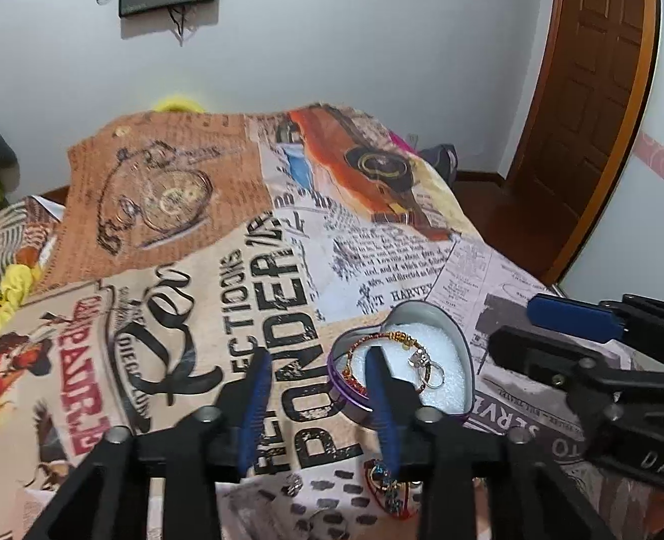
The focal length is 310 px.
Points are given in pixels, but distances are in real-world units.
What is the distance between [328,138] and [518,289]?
539 mm

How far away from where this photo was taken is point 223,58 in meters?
1.00

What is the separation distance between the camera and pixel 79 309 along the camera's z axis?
27.3 cm

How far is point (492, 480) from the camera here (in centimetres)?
6.1

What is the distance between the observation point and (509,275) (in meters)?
0.30

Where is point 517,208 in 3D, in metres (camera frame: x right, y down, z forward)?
(1.251, -0.416, 1.787)

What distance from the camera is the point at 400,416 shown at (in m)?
0.08

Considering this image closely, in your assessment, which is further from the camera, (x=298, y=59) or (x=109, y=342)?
(x=298, y=59)

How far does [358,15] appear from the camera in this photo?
1.03 meters

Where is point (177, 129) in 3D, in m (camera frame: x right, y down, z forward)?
(-0.319, -0.297, 0.541)

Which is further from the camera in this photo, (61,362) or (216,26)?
(216,26)

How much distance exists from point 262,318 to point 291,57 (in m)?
1.30

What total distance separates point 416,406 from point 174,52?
4.597ft

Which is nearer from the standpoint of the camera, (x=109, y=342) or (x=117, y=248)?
(x=109, y=342)

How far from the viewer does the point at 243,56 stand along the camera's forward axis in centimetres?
103.0

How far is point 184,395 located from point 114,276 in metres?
0.28

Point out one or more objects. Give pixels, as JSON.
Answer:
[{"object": "colourful bangle", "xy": [387, 490]}]

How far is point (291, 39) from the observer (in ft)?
3.42
